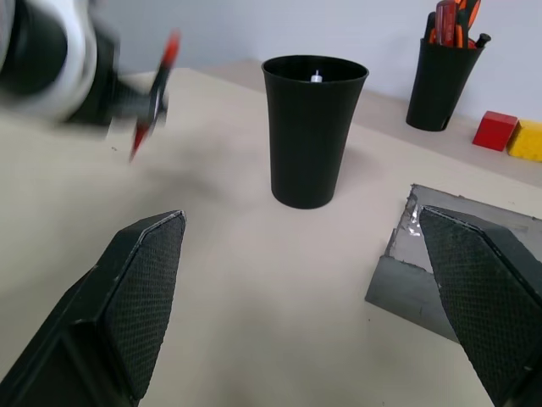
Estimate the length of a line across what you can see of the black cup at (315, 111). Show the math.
Physical size ≈ 12.9 cm
Endpoints: (315, 56), (315, 207)
Apparent size = 207 - 56 = 151 px
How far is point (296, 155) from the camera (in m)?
0.260
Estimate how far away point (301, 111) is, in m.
0.236
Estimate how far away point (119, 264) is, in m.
0.066
